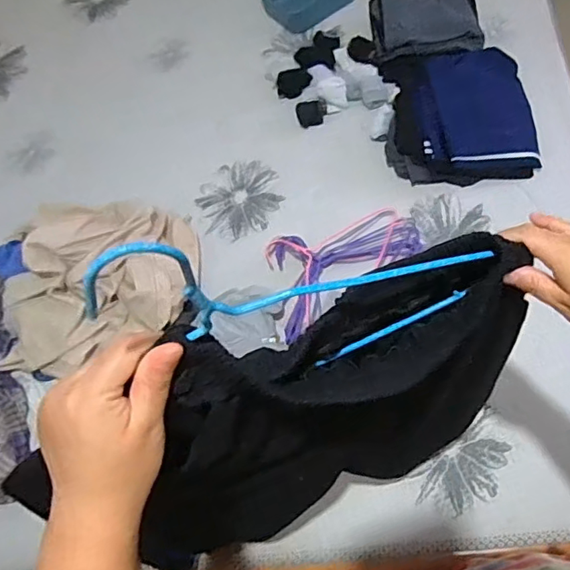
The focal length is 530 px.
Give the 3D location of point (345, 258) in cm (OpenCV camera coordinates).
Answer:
(14.4, -5.7, 113.5)

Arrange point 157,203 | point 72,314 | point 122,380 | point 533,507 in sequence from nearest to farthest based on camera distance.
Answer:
point 122,380 → point 533,507 → point 72,314 → point 157,203

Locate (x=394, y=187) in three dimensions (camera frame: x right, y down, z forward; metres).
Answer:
(0.266, -0.225, 1.205)

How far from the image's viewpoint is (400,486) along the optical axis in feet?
2.97

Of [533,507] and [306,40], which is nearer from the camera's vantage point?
[533,507]

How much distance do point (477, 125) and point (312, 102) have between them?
416mm

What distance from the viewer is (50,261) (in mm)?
1071

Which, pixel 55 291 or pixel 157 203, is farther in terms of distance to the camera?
pixel 157 203

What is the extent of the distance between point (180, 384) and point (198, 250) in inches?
35.59

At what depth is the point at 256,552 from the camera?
0.92 m

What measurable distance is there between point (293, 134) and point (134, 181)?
395mm

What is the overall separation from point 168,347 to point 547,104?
4.066 ft

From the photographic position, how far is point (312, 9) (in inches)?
60.11

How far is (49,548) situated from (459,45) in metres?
1.35

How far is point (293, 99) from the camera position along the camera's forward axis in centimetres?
138.1

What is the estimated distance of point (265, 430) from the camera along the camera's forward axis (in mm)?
481

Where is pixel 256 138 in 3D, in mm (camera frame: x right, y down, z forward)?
(-50, -364, 1374)

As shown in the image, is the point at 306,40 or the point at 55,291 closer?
the point at 55,291

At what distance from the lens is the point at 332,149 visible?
4.282ft

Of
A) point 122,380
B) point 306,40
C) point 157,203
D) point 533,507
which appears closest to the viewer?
point 122,380

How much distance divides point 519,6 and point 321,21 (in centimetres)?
56.0

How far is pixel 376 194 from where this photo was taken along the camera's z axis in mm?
1211

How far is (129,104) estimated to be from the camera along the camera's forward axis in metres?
1.54
